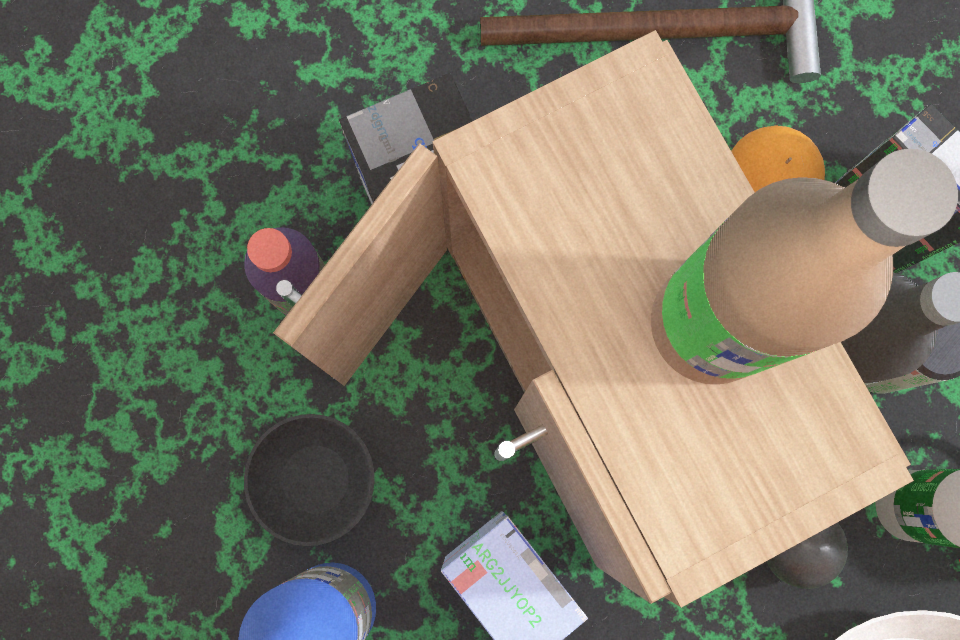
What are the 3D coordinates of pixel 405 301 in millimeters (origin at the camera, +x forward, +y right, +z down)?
(928, -64, -16)

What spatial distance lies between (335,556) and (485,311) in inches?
9.57

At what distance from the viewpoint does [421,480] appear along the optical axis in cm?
92.1

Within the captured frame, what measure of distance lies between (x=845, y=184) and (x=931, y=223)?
0.566 metres

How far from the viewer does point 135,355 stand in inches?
36.81

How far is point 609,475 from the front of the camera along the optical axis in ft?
2.143

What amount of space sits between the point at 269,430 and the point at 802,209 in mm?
563

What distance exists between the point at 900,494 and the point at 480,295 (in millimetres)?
380

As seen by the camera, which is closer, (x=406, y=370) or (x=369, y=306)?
(x=369, y=306)

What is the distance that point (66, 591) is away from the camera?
905 mm

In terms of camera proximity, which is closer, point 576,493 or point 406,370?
point 576,493

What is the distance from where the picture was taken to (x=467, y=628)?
904mm

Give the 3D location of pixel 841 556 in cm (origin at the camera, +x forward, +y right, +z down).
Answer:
(85.8, 28.7, 18.8)

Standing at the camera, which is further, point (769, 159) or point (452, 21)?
point (452, 21)

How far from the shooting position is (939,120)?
0.791 metres

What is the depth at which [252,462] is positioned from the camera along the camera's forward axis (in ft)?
2.914

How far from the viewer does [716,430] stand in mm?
648
